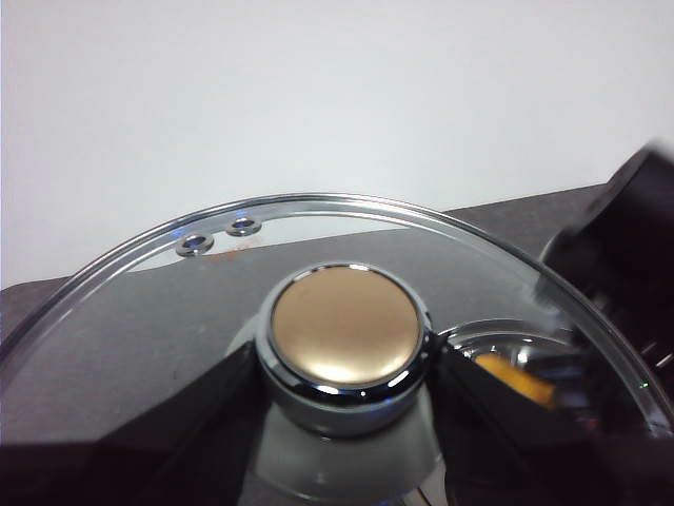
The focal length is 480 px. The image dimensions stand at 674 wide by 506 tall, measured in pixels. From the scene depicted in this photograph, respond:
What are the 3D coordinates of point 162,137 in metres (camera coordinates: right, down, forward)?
(-0.285, -0.182, 0.751)

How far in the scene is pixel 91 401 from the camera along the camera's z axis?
16.3cm

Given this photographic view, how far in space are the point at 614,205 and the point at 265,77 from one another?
0.603m

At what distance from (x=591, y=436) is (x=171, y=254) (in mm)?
168

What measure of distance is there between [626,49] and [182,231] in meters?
0.883

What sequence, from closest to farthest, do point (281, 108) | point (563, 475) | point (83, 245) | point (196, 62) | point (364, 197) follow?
point (563, 475) < point (364, 197) < point (196, 62) < point (281, 108) < point (83, 245)

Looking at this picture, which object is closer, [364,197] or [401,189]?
[364,197]

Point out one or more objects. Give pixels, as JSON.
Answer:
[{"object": "corn", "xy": [516, 376]}, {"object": "glass lid", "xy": [159, 315]}]

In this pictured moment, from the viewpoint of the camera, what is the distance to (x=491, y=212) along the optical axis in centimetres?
90.6

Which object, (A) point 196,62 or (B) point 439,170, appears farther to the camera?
(B) point 439,170

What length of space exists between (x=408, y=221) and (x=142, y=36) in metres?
0.625

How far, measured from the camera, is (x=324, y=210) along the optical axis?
0.218m

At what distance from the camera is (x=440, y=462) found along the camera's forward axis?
12.1 centimetres

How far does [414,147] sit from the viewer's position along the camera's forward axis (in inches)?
32.91

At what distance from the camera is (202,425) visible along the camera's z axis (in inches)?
3.35

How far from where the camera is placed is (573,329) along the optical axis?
0.589 ft

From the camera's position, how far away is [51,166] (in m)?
0.744

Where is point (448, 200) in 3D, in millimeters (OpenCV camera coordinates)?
(196, -100, 907)
